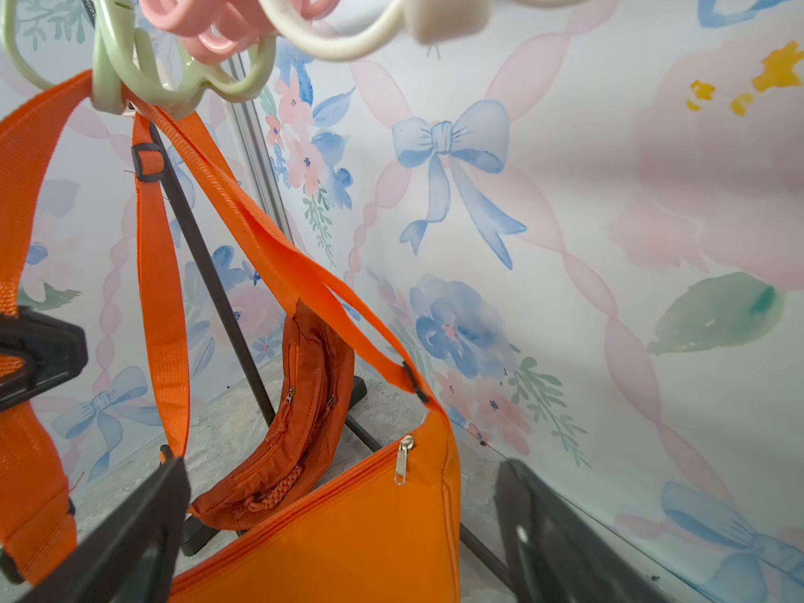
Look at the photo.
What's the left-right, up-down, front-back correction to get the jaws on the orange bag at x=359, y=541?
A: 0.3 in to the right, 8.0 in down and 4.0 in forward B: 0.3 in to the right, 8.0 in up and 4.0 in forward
A
